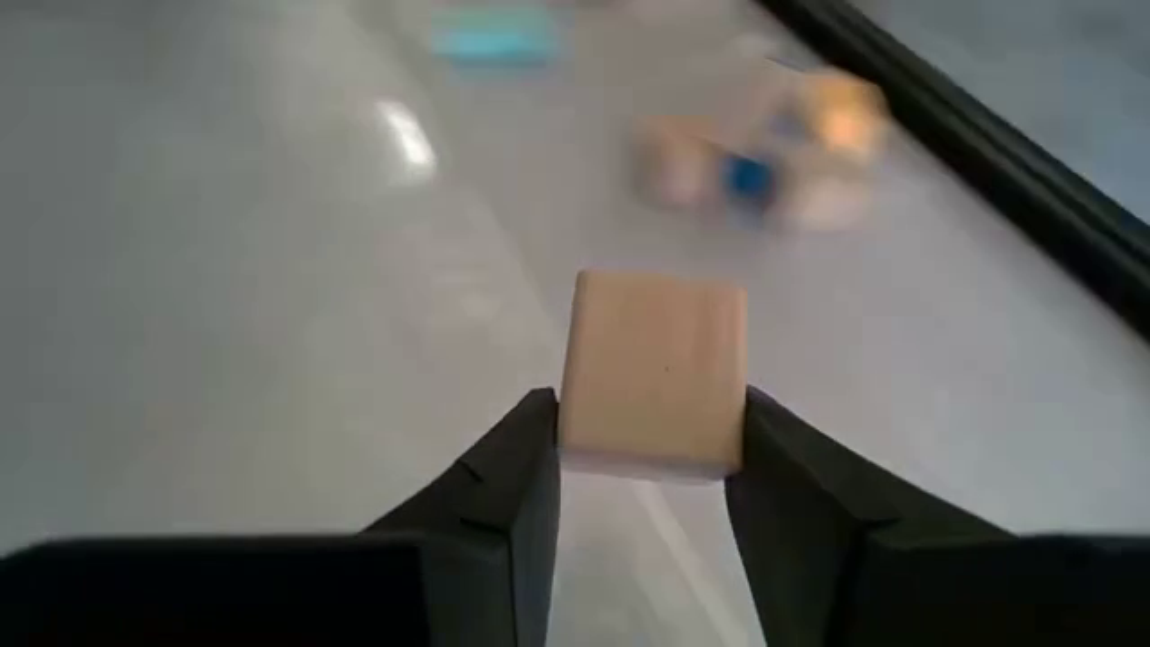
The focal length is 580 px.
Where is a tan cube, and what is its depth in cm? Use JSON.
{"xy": [653, 398], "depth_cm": 9.4}
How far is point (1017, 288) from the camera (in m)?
0.268
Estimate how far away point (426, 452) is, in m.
0.224
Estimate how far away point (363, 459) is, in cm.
22.2
